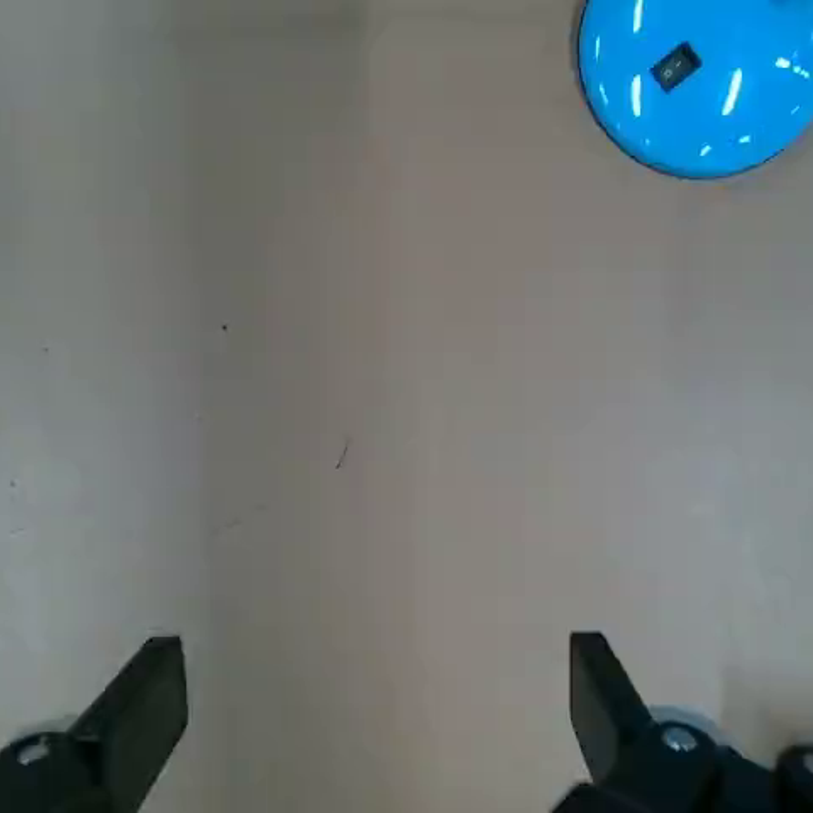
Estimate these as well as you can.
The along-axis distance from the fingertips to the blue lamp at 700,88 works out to 204 millimeters.
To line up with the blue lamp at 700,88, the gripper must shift right.
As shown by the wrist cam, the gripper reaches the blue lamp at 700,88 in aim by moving up.
